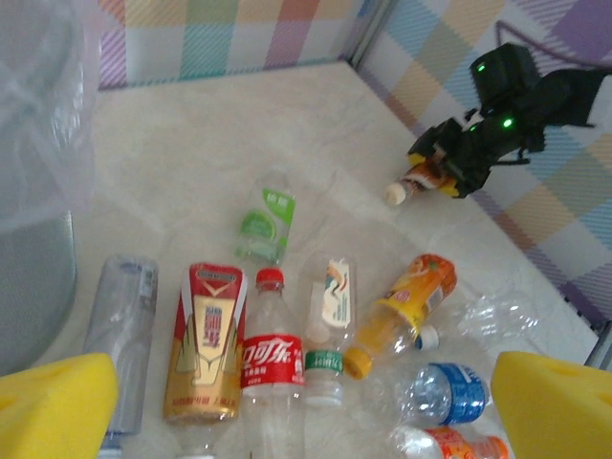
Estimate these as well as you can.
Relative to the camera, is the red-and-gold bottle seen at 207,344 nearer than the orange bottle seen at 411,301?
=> yes
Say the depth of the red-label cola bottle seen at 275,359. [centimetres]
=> Roughly 34.2 cm from the viewpoint.
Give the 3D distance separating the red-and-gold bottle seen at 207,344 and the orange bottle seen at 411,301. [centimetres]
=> I get 23.9 cm.
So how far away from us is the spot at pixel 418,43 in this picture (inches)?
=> It's about 29.9 in away.
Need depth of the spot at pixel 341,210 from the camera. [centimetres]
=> It's about 56.3 cm away.
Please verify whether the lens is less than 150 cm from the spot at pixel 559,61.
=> yes
